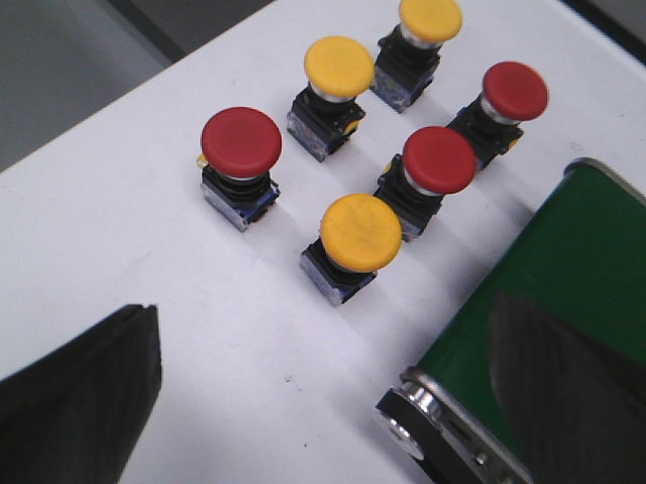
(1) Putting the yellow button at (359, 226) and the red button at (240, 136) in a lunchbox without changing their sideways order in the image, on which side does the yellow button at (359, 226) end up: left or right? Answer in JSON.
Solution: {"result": "right"}
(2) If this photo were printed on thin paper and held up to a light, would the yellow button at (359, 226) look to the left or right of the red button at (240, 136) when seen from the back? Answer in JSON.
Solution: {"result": "left"}
